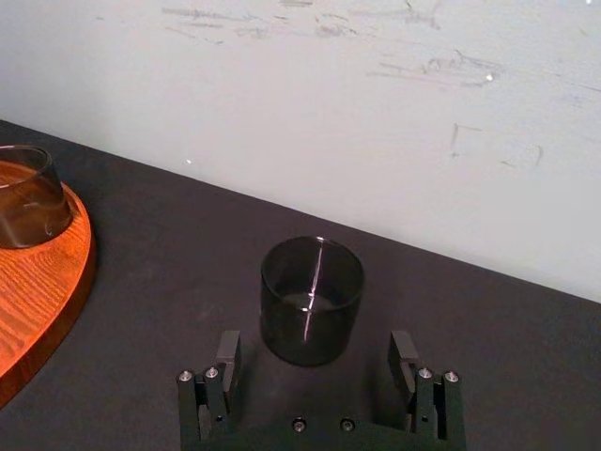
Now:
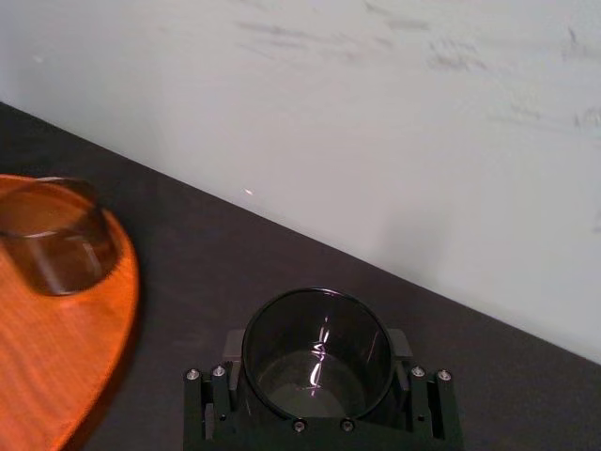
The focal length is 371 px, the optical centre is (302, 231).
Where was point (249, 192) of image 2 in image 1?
[189, 161]
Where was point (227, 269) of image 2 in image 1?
[172, 221]
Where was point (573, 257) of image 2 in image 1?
[444, 181]
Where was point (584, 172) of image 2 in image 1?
[438, 109]
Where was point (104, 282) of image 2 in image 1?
[61, 236]
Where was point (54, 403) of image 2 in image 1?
[25, 321]
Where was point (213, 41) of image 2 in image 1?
[143, 26]
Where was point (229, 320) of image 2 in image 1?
[175, 257]
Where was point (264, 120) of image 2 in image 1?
[194, 93]
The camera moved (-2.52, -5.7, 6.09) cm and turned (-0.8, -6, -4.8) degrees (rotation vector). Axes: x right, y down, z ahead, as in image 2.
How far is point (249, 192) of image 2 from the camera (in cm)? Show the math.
Match in image 1: (189, 161)
Lens distortion: small
Corrected for the turn = (189, 161) rotated by (0.8, 6, 4.8) degrees = (236, 150)
Parallax in y = 150 - 192 = -42 px
Pixels from centre = 150 - 231 = -81 px
Depth = (focal length · move down - pixels from centre · move ahead) / parallax = (371 · (-5.7) - (-81) · 6.09) / (-42) = (-2114.7 - (-493.29)) / (-42) = -1621.41 / (-42) = 38.6 cm
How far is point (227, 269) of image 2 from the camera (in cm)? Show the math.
Match in image 1: (172, 221)
Lens distortion: small
Corrected for the turn = (172, 221) rotated by (0.8, 6, 4.8) degrees = (216, 207)
Parallax in y = 207 - 269 = -62 px
Pixels from centre = 207 - 231 = -24 px
Depth = (focal length · move down - pixels from centre · move ahead) / parallax = (371 · (-5.7) - (-24) · 6.09) / (-62) = (-2114.7 - (-146.16)) / (-62) = -1968.54 / (-62) = 31.8 cm
